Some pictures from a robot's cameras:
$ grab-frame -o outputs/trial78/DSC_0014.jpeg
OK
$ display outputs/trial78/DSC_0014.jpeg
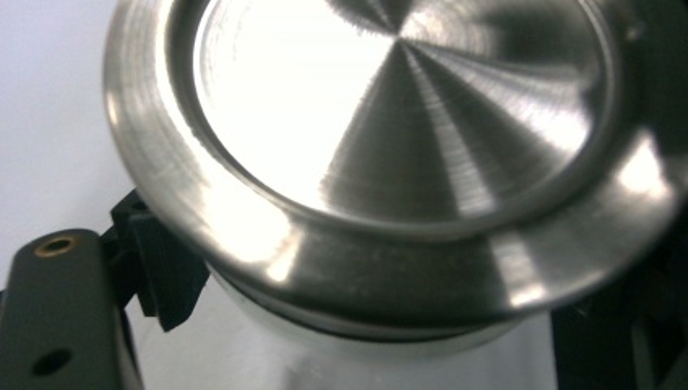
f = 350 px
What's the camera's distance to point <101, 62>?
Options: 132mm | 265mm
265mm
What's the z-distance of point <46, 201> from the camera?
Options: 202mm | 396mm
202mm
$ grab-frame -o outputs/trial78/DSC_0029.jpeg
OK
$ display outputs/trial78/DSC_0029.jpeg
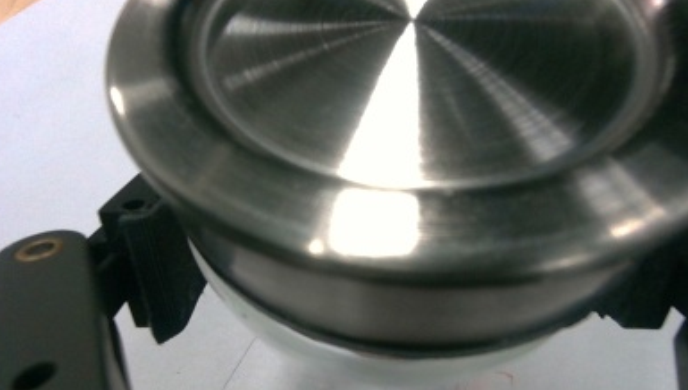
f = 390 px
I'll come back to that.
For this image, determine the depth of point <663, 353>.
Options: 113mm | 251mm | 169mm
169mm
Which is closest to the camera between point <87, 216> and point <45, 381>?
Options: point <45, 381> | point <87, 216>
point <45, 381>
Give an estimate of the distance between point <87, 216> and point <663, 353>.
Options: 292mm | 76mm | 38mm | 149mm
292mm
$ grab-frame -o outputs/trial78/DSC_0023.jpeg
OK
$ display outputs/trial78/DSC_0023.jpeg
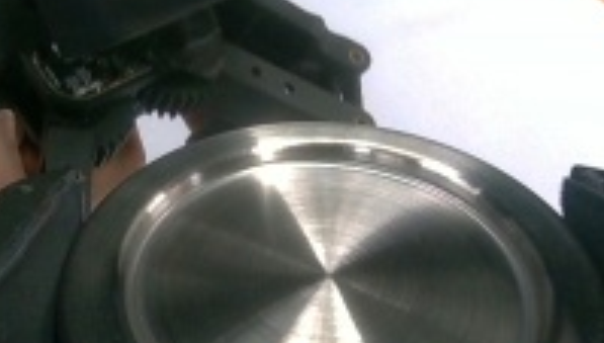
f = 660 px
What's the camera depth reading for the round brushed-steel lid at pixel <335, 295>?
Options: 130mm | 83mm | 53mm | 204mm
83mm
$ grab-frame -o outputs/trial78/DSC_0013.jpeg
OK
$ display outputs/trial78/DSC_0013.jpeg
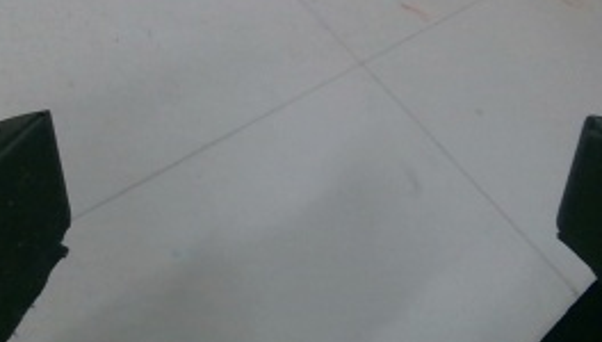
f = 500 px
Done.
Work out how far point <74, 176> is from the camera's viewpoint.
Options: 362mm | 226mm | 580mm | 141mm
141mm
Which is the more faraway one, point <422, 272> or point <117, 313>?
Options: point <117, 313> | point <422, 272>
point <422, 272>
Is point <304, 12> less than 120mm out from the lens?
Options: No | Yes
No
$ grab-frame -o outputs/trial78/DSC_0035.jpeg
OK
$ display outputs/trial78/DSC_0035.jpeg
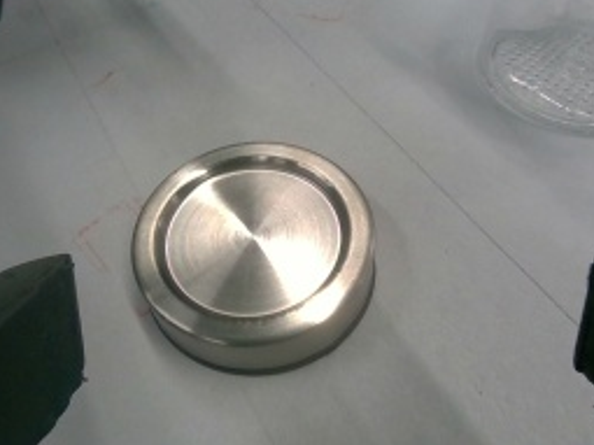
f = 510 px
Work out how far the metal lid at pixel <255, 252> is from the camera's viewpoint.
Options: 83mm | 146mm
146mm
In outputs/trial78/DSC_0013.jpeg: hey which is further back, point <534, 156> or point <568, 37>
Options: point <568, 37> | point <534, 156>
point <568, 37>
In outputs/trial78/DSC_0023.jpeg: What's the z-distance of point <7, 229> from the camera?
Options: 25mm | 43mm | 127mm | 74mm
74mm
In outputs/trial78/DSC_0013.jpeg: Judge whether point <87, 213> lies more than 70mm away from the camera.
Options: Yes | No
Yes
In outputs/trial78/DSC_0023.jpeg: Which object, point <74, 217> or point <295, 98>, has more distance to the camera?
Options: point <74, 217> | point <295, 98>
point <295, 98>
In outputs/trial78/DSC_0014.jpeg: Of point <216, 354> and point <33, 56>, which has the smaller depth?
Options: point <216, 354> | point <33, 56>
point <216, 354>
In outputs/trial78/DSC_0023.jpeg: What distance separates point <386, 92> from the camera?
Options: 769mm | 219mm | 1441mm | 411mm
411mm
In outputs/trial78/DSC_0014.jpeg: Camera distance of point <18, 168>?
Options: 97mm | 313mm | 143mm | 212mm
212mm
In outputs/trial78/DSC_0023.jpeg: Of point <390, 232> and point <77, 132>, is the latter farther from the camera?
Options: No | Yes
Yes
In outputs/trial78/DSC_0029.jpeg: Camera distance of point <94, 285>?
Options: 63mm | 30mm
63mm
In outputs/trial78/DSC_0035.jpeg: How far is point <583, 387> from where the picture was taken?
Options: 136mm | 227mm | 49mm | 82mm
136mm
